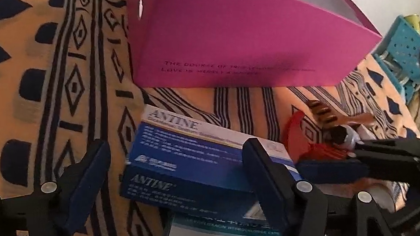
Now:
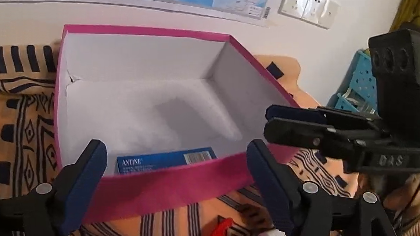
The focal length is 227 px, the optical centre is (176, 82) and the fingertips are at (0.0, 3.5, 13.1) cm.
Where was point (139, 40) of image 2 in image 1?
out of view
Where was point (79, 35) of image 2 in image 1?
out of view
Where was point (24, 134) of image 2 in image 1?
[77, 1]
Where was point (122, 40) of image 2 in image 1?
out of view
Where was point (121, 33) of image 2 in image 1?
out of view
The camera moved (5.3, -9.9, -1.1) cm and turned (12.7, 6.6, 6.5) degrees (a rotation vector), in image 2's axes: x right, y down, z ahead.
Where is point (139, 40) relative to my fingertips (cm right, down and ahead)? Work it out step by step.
In image 1: out of view, so can't triangulate
Depth ≈ 35.1 cm
Right of the camera ≈ -5.8 cm
Down from the camera ≈ -6.7 cm
Offset = (right, down, depth) − fingertips = (-5.8, -6.7, 35.1) − (0.0, 3.5, 13.1) = (-5.8, -10.2, 22.0) cm
Between the fingers? no
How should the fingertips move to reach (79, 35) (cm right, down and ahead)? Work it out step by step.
In image 1: out of view, so can't triangulate
Depth ≈ 30.7 cm
Right of the camera ≈ -14.2 cm
Down from the camera ≈ -7.0 cm
Offset = (right, down, depth) − fingertips = (-14.2, -7.0, 30.7) − (0.0, 3.5, 13.1) = (-14.2, -10.5, 17.6) cm
Between the fingers? no
